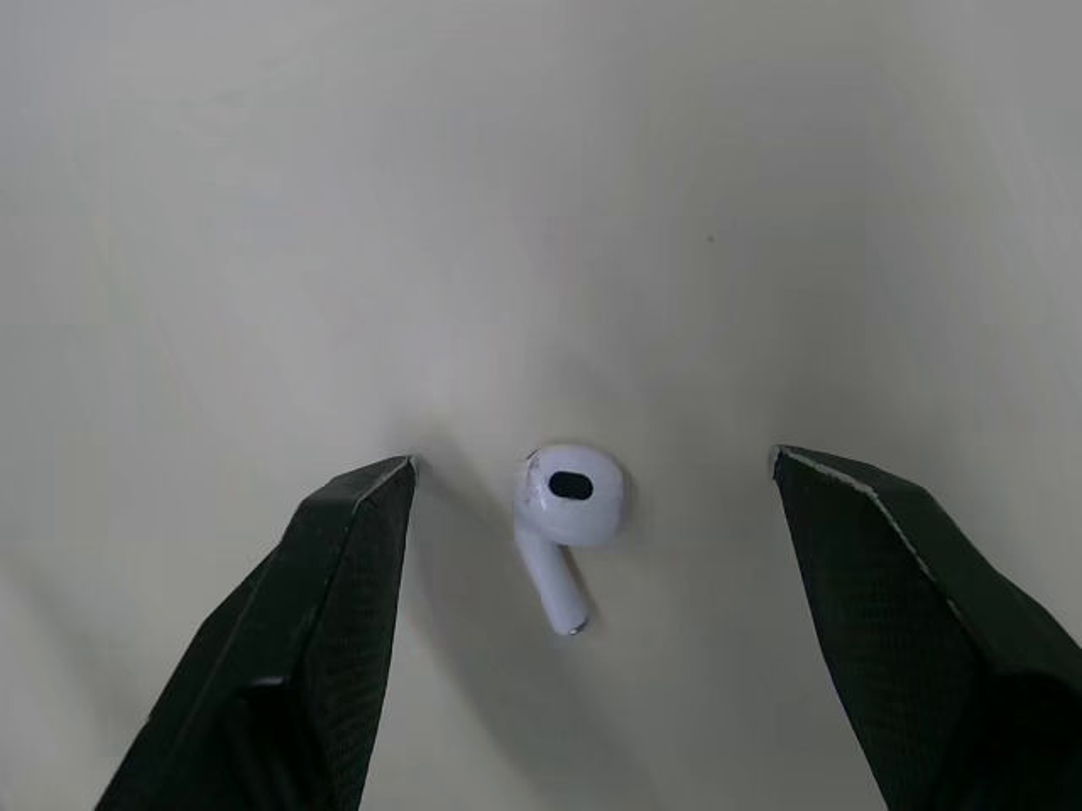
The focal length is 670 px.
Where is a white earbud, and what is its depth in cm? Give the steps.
Position in the image: (568, 485)
Opposite edges: (568, 446), (568, 634)
Apparent size = 634 - 446 = 188 px
Actual size ≈ 3.0 cm
Distance from the camera = focal length * actual size / apparent size = 670 * 3.0 / 188 = 10.7 cm
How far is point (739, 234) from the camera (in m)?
0.097
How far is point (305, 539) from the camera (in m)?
0.072
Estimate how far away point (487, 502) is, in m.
0.106
